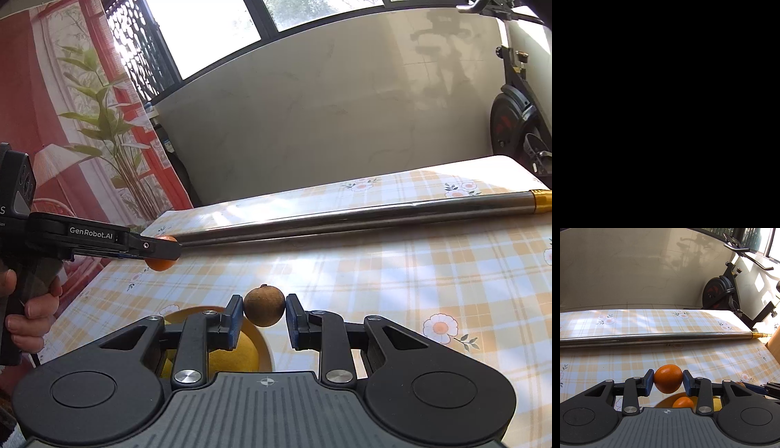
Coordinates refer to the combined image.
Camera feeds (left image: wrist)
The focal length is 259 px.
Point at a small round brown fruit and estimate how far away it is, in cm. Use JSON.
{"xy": [264, 306], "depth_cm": 12.5}
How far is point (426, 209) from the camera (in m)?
0.292
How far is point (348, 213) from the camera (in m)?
0.348
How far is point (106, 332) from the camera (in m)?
0.366
